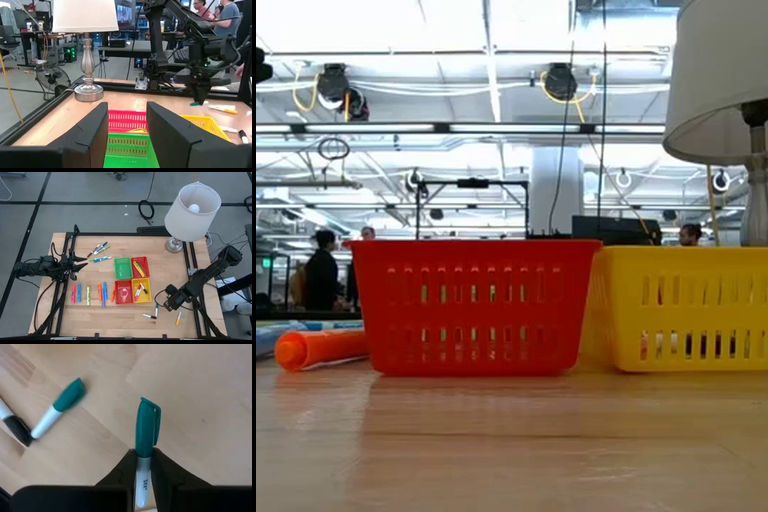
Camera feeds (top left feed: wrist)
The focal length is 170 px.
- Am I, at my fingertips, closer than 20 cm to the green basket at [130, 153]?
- no
